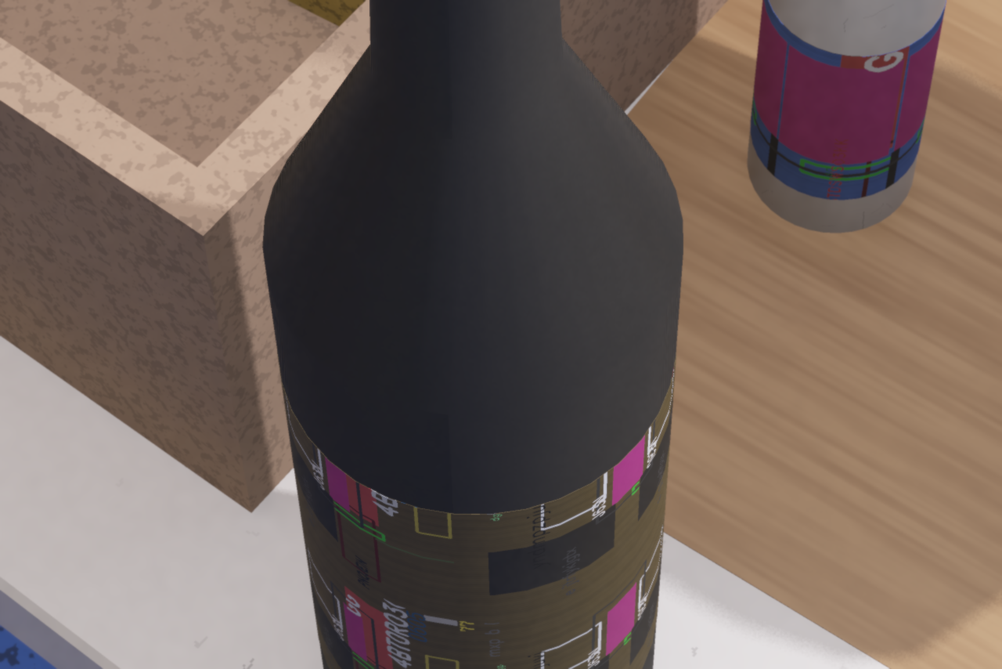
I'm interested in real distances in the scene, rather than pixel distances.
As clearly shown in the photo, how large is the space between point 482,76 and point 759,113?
0.910ft

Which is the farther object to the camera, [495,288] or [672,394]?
[672,394]

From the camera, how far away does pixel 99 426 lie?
28.76 inches

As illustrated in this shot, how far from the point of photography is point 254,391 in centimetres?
67.9

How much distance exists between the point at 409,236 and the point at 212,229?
12.9 centimetres

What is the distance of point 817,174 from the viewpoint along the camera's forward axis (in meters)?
0.737

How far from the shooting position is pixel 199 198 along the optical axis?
0.620 metres

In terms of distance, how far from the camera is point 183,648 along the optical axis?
698mm

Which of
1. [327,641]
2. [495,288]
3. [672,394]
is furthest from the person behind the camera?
[327,641]

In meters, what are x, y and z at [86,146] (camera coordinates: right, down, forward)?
(-0.088, -0.040, 0.627)

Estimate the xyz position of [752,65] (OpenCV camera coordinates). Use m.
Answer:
(0.067, -0.071, 0.786)

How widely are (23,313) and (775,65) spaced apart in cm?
19.2

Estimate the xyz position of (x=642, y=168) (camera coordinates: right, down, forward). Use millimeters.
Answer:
(25, -29, 520)

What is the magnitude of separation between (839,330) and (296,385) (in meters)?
0.234

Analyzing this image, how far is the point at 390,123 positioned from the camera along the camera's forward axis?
0.488 meters

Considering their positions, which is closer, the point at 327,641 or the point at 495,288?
the point at 495,288

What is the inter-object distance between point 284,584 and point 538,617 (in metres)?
0.135

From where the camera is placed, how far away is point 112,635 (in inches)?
27.56

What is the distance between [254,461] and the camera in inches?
27.62

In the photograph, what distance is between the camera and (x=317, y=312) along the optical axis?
1.698ft

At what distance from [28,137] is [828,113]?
0.196m

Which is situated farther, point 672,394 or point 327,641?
point 327,641

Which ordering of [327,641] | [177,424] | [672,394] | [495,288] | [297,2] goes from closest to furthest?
1. [495,288]
2. [672,394]
3. [327,641]
4. [177,424]
5. [297,2]
